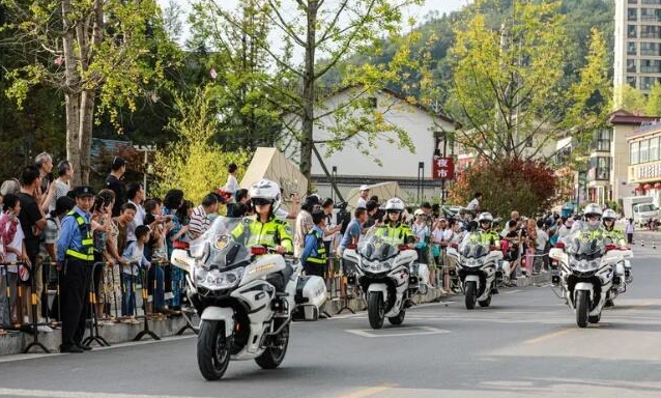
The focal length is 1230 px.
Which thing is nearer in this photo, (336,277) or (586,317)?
(586,317)

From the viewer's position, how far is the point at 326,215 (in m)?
20.8

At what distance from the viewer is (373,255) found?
18361 millimetres

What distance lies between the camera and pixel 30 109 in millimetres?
44749

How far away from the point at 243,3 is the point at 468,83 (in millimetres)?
21059

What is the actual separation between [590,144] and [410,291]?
37716 millimetres

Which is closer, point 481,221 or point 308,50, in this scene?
point 481,221

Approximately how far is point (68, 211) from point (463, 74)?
39282 millimetres

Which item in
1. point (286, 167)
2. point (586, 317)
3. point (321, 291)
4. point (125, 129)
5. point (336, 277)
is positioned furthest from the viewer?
point (125, 129)

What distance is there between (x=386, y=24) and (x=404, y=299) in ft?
50.3

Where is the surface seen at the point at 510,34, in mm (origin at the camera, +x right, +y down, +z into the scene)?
(7687, -7022, 52454)

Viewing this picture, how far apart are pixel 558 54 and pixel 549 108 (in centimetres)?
336

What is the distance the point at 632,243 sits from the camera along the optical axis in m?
75.4

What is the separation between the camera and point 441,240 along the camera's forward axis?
95.7 feet

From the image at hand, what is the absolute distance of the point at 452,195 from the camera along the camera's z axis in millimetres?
47310

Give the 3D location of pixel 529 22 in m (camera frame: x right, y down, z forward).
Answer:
(8.39, -7.43, 51.61)

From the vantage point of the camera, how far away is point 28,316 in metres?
14.7

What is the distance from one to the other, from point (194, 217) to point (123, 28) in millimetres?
8871

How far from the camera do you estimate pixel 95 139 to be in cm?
5309

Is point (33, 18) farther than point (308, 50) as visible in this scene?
No

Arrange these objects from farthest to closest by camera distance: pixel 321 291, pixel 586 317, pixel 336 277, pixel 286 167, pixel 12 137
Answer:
pixel 12 137 → pixel 286 167 → pixel 336 277 → pixel 586 317 → pixel 321 291

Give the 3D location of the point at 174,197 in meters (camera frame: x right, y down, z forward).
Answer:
(-2.23, -0.02, 17.52)

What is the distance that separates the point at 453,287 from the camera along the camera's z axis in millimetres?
30081
